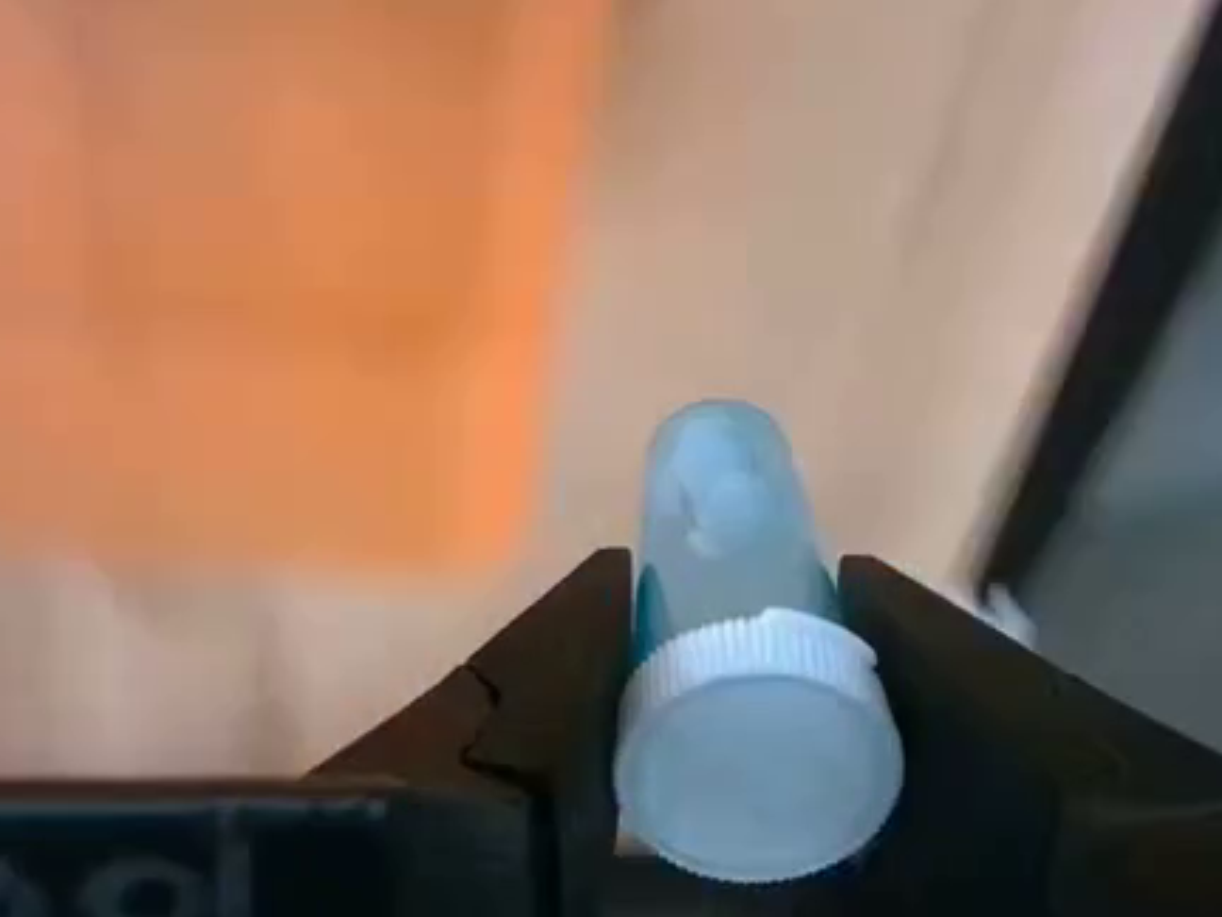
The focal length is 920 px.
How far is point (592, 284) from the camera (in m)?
0.206
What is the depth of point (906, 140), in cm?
20.1
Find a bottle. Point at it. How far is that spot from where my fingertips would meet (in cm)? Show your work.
Where the fingertips would meet: pixel (748, 604), depth ≈ 11.0 cm
Bottle: pixel (759, 742), depth ≈ 8.1 cm
Ahead = object depth - fingertip depth = 8.1 - 11.0 = -2.9 cm
Right of the fingertips ≈ -0.2 cm
Down from the fingertips ≈ 0.7 cm
Straight-line distance = √(ahead² + right² + down²) = √((-2.9)² + (-0.2)² + 0.7²) = 3.0 cm
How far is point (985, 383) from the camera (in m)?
0.237
